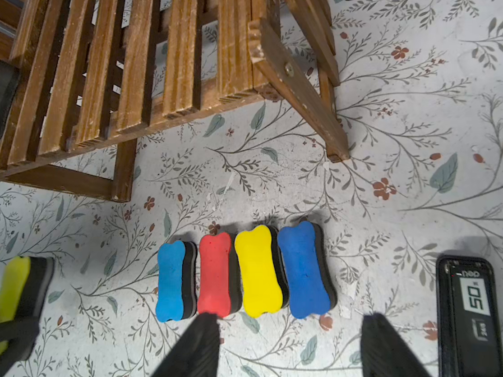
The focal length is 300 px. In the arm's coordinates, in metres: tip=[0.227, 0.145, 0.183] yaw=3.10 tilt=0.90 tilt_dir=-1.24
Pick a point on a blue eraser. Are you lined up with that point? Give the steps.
Blue eraser: at (301, 238)
Going straight down, the gripper lands at: (384, 297)
Offset right in the picture: about -0.062 m
Offset up in the picture: about 0.042 m
Picture right, in the arm's axes = (cos(yaw), sin(yaw)) = (cos(3.10), sin(3.10)) = (-0.999, 0.042)
Picture up, in the arm's axes = (-sin(yaw), cos(yaw)) = (-0.042, -0.999)
Move = offset right * picture right + offset up * picture up = -0.062 * (-0.999, 0.042) + 0.042 * (-0.042, -0.999) = (0.060, -0.045) m
New position = tip + move = (0.227, 0.145) + (0.060, -0.045) = (0.287, 0.100) m
Length of the move = sqrt(0.060^2 + (-0.045)^2) = 0.075 m
Lined up (within 0.02 m)? 0.075 >= 0.02, so no
